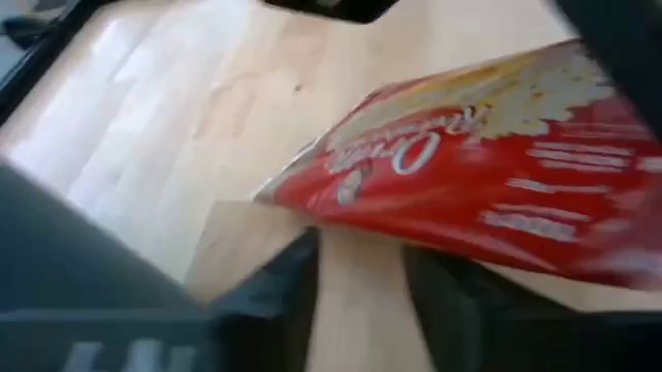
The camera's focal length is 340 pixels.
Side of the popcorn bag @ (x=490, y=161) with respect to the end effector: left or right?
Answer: right
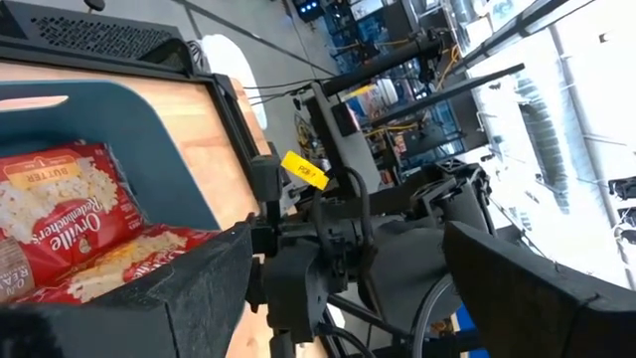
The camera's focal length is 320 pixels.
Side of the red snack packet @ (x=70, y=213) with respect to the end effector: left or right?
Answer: left
